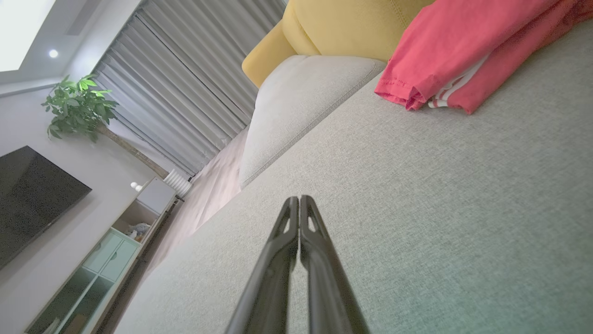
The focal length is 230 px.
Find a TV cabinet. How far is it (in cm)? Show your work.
Location: (92, 260)
Edges: (89, 253), (125, 281)
Span in pixels = √((125 - 89)² + (281 - 253)²) = 46 px
Actual span ≈ 36.9 cm
Distance from the camera = focal length × actual span / span in pixels = 230 × 36.9 / 46 = 184.5 cm
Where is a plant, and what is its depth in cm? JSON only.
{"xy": [78, 104], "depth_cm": 254.3}
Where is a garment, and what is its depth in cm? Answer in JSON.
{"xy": [463, 46], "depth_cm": 18.8}
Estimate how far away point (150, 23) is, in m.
2.98
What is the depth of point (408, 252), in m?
0.16
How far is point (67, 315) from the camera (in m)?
1.56
